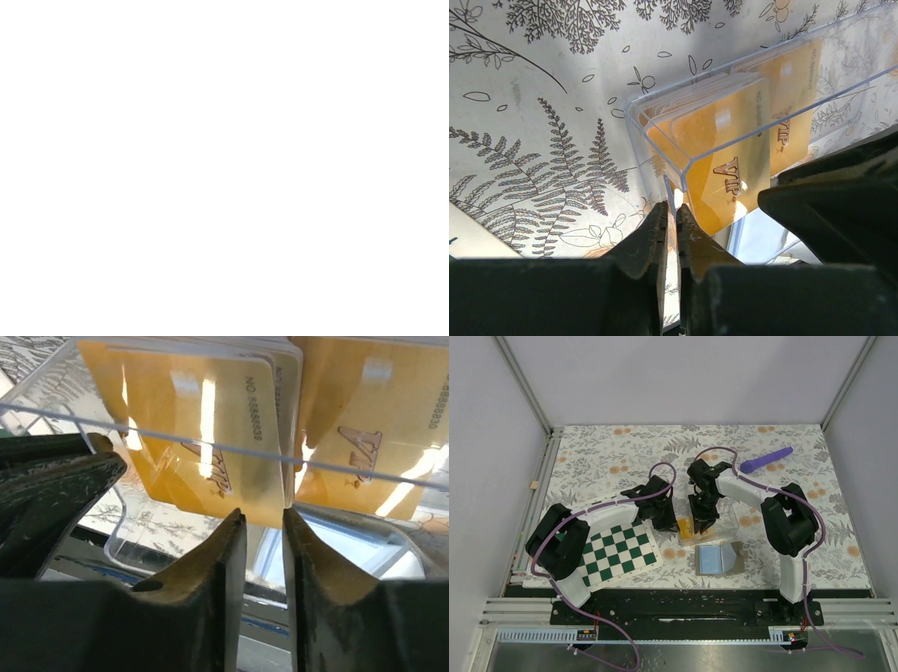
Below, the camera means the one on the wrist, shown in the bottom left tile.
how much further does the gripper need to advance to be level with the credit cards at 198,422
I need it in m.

0.010

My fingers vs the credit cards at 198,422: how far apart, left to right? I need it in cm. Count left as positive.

+2.2

